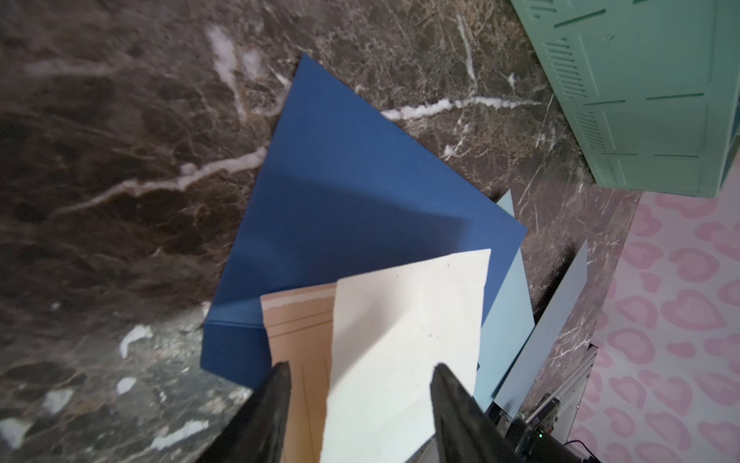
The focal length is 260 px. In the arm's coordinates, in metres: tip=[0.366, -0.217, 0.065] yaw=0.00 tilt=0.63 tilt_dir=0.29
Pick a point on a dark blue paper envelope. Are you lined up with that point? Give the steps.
Dark blue paper envelope: pixel (358, 203)
Where the gripper would land if lowered vertically: (310, 315)
Offset right in the image ≈ 0.031 m
Offset up in the image ≈ 0.049 m
Image right, in the arm's axes = (cos(yaw), sin(yaw)) = (cos(0.00), sin(0.00)) = (1.000, 0.000)
Image up, in the arm's axes = (-sin(yaw), cos(yaw)) = (0.000, 1.000)
Move = offset right · image right + offset up · image up = 0.031 · (1.000, 0.000) + 0.049 · (0.000, 1.000) = (0.031, 0.049) m
New position = tip + move = (0.366, -0.217) + (0.031, 0.049) = (0.397, -0.168) m
Distance to move = √(0.031² + 0.049²) = 0.058 m
Lined up (within 0.02 m)? 0.058 ≥ 0.02, so no
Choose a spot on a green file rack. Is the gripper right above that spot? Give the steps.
Green file rack: pixel (641, 61)
Where the gripper would land if lowered vertically: (310, 315)
Offset right in the image ≈ 0.194 m
Offset up in the image ≈ 0.119 m
Image right, in the arm's axes = (cos(yaw), sin(yaw)) = (cos(0.00), sin(0.00)) = (1.000, 0.000)
Image up, in the arm's axes = (-sin(yaw), cos(yaw)) = (0.000, 1.000)
Move = offset right · image right + offset up · image up = 0.194 · (1.000, 0.000) + 0.119 · (0.000, 1.000) = (0.194, 0.119) m
New position = tip + move = (0.366, -0.217) + (0.194, 0.119) = (0.560, -0.098) m
Distance to move = √(0.194² + 0.119²) = 0.228 m
Lined up (within 0.02 m)? 0.228 ≥ 0.02, so no
